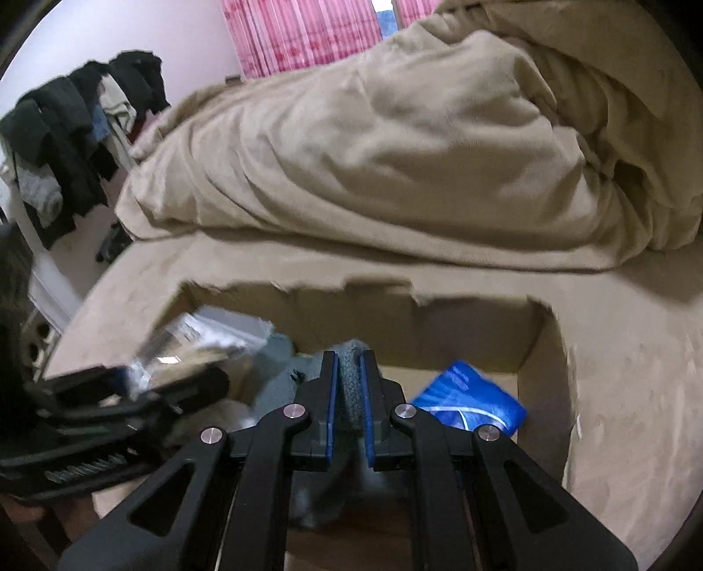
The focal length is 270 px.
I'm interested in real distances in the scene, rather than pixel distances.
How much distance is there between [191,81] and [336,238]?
2316 millimetres

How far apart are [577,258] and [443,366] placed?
0.625 feet

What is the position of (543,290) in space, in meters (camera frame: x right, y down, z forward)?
(0.176, 0.002, 0.196)

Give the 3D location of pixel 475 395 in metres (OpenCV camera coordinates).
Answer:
(0.068, 0.057, 0.124)

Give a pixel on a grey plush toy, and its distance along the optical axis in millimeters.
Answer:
(351, 387), 114 millimeters

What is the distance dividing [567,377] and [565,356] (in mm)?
10

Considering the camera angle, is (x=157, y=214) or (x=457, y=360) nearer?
(x=457, y=360)

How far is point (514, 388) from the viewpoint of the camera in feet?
0.455

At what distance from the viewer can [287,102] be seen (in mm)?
262

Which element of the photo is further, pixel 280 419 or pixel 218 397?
pixel 218 397

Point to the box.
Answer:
(483, 316)

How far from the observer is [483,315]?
12.5 cm

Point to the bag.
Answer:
[197, 346]

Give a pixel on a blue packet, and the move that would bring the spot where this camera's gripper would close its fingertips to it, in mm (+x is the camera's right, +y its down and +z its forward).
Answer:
[470,403], offset (63, 24, -8)

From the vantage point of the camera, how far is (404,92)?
181 millimetres

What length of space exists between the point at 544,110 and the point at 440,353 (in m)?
0.238

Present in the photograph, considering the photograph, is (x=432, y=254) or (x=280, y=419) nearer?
(x=280, y=419)

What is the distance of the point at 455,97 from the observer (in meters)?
0.156

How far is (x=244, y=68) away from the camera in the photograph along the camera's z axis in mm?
1867

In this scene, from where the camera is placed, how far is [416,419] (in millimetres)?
72

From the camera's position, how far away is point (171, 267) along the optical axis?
0.352m
